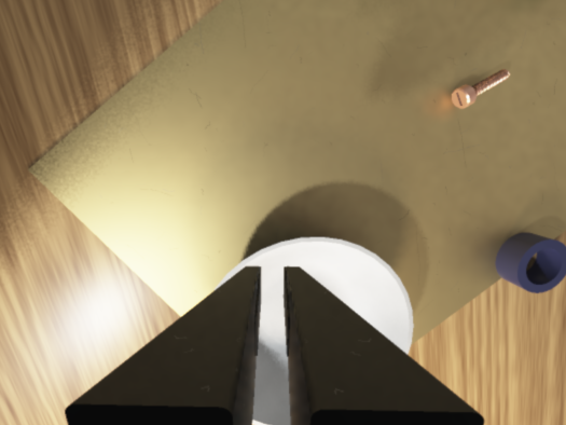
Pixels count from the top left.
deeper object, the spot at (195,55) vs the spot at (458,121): spot at (458,121)
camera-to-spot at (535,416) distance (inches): 11.8
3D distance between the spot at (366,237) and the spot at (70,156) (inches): 9.0
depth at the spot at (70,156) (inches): 6.8
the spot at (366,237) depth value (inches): 8.7
